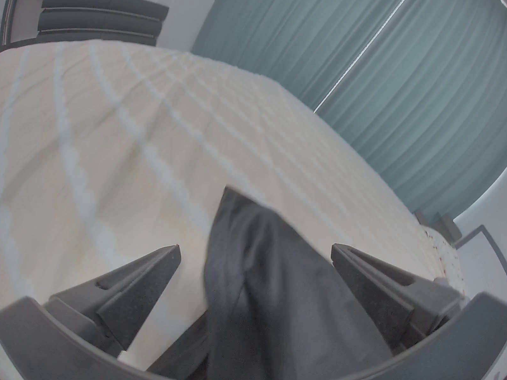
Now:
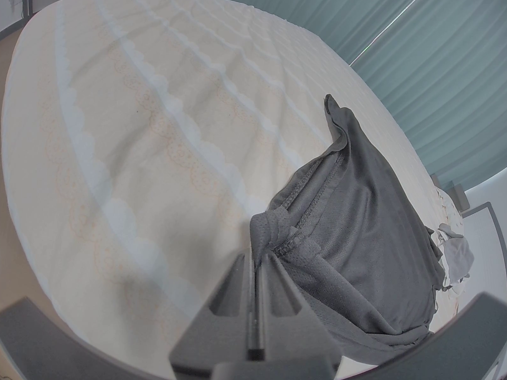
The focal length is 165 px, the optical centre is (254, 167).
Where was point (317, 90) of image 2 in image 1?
[215, 173]
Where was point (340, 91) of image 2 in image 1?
[280, 156]
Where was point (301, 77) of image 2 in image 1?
[182, 156]
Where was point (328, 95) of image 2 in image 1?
[227, 187]
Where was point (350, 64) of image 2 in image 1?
[317, 107]
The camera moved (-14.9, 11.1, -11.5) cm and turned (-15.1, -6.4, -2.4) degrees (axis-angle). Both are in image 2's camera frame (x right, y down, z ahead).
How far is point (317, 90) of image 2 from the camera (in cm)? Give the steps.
Match in image 1: (215, 173)
Lens distortion: too large to triangulate
Depth by eye ≈ 29.8 cm
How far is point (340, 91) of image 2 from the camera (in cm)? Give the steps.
Match in image 1: (280, 156)
Lens distortion: too large to triangulate
Depth by eye ≈ 38.8 cm
